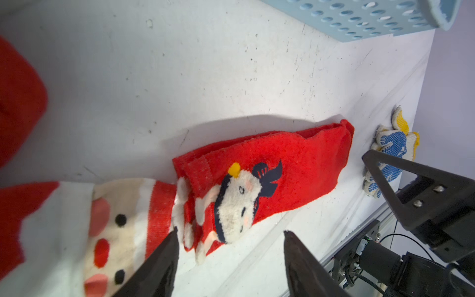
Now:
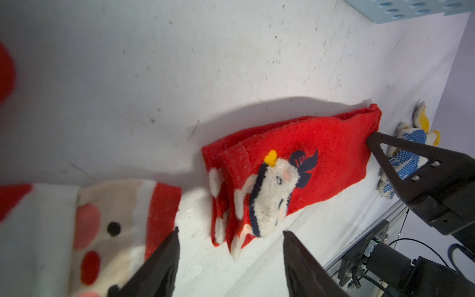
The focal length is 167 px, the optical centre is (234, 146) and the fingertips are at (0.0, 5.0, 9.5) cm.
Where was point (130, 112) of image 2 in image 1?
[132, 125]
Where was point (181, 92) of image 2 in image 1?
[173, 108]
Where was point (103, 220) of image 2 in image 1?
[112, 212]
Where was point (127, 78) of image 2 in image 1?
[129, 99]
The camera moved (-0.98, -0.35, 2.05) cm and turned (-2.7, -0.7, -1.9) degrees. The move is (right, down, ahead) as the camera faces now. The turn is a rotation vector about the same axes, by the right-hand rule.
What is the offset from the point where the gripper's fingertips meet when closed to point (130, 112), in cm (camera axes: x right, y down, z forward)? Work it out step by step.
In image 1: (132, 125)
Lens distortion: small
With the camera's turn undone = (132, 125) rotated by (2.7, 0.7, 1.9) degrees = (135, 114)
Disparity in x = 135 − 130 = 5 px, too small to triangulate
Estimated depth ≈ 8.0 cm
Right of the camera = (x − centre x) × depth / focal length = (130 − 234) × 8.0 / 167 = -5.0 cm
Down from the camera = (y − centre y) × depth / focal length = (112 − 146) × 8.0 / 167 = -1.6 cm
From the fingertips = (right, down, depth) − fingertips = (-5.0, -1.6, 8.0) − (0.0, 5.0, 9.5) = (-5.0, -6.6, -1.5) cm
Would the fingertips close on that exact spot? no
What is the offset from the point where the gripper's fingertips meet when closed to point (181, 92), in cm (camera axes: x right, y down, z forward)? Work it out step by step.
In image 1: (173, 108)
Lens distortion: small
With the camera's turn undone = (173, 108) rotated by (2.7, 0.7, 1.9) degrees = (176, 98)
Disparity in y = 98 − 92 = 6 px, too small to triangulate
Estimated depth ≈ 8.9 cm
Right of the camera ≈ -2.8 cm
Down from the camera ≈ -2.7 cm
From the fingertips = (right, down, depth) − fingertips = (-2.8, -2.7, 8.9) − (0.0, 5.0, 9.5) = (-2.8, -7.7, -0.6) cm
Would the fingertips close on that exact spot? no
